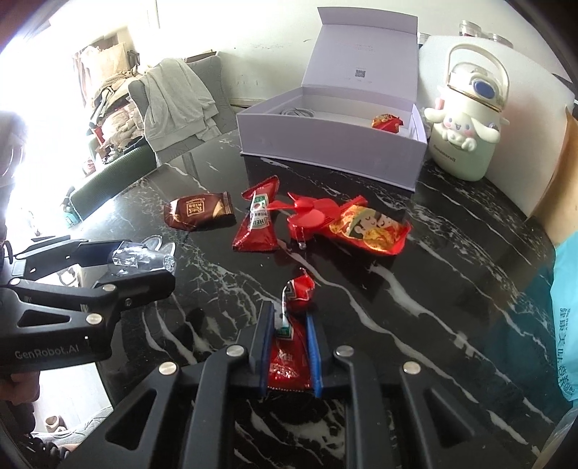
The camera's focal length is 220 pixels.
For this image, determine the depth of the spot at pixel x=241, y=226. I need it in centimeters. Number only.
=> 18
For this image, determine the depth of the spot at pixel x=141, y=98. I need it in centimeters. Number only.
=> 58
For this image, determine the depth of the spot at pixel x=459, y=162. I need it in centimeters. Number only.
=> 20
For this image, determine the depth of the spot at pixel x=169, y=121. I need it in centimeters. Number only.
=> 69
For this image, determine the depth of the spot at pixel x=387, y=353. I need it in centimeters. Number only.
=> 11
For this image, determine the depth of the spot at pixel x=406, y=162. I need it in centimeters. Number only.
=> 19
